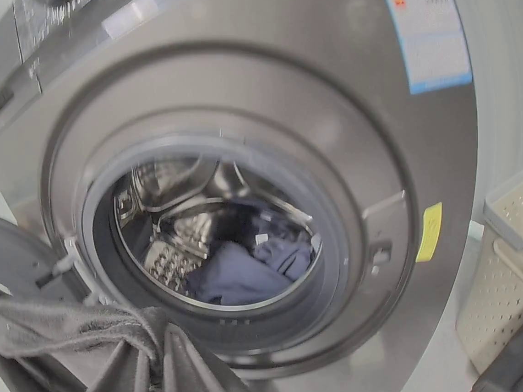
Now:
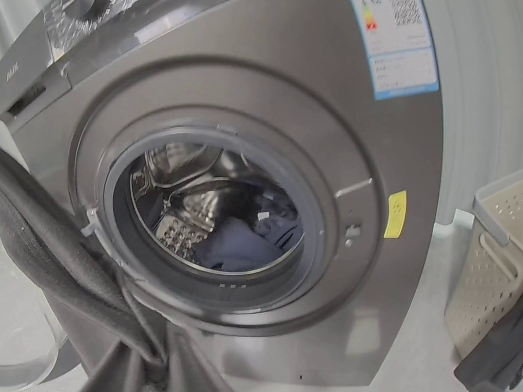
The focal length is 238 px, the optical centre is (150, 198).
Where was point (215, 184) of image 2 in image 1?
[208, 206]
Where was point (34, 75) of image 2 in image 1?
[2, 79]
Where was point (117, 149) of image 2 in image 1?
[97, 166]
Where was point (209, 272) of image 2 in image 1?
[206, 308]
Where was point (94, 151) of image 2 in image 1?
[68, 168]
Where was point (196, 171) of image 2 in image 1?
[188, 191]
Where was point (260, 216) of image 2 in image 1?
[258, 239]
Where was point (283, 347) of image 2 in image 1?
[292, 386]
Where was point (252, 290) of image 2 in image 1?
[258, 328]
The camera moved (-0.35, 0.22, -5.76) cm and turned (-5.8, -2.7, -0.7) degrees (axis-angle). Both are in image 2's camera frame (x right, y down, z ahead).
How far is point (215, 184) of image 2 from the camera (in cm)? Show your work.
Match in image 1: (208, 206)
Lens distortion: small
Without the rotation = (208, 206) rotated by (5.8, 2.7, 0.7) degrees = (220, 183)
Shift in x = 220 - 215 = 5 px, too small to triangulate
Depth by eye ≈ 60.4 cm
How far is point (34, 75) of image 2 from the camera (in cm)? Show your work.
Match in image 1: (2, 79)
Lens distortion: too large to triangulate
Depth by eye ≈ 28.9 cm
